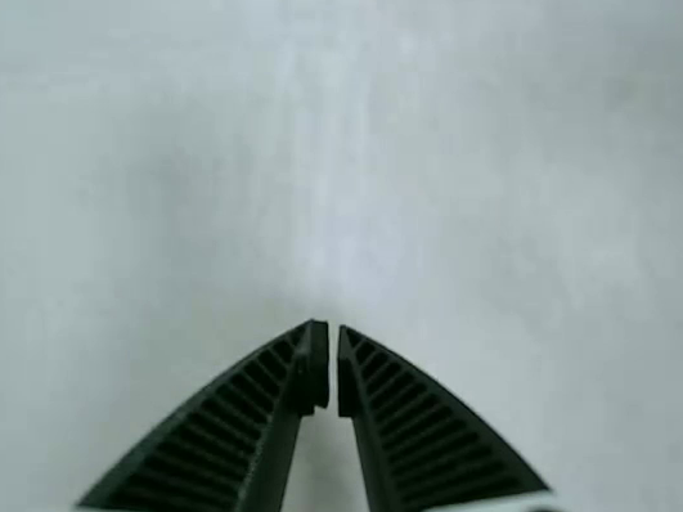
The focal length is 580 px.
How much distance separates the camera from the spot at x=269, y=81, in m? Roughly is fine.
0.18 m.

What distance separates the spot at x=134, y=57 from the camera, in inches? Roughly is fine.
8 in.

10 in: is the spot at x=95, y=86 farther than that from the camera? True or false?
False.

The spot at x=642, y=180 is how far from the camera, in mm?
135 mm.

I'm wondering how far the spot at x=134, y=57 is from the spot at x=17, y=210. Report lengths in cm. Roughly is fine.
7 cm.

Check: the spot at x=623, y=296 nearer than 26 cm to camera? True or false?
True.

